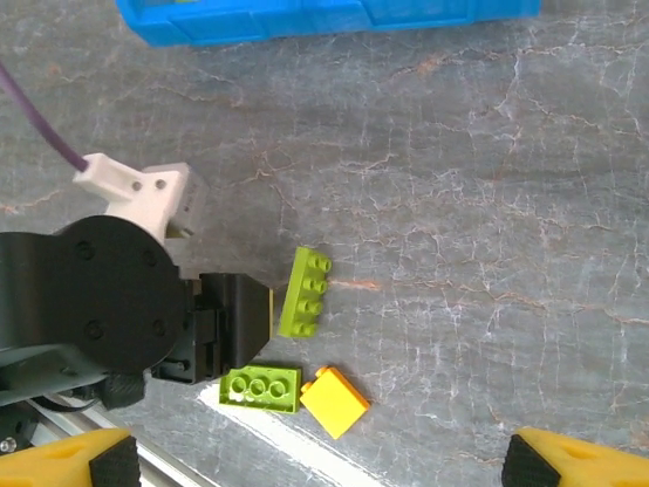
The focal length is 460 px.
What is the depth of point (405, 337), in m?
0.322
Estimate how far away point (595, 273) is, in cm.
28.7
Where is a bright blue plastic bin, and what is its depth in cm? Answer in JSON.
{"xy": [164, 22], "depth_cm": 35.4}
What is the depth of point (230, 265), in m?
0.373
